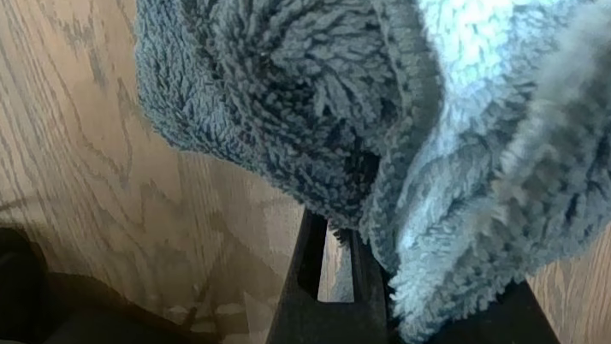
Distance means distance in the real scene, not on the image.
**Question:** Distance, the point at (46, 252) to the point at (133, 249)?
**Answer:** 88 mm

**Question:** What depth does the camera see the point at (30, 74) at?
**Answer:** 479 mm

**Question:** What's the length of the vector from the point at (234, 306) to the point at (165, 311)?
**Answer:** 72 mm

**Question:** What is the distance between the camera and the point at (46, 252)?
**Answer:** 559 mm

**Question:** how far is it the point at (87, 97) to the point at (137, 164)
**Answer:** 72 mm

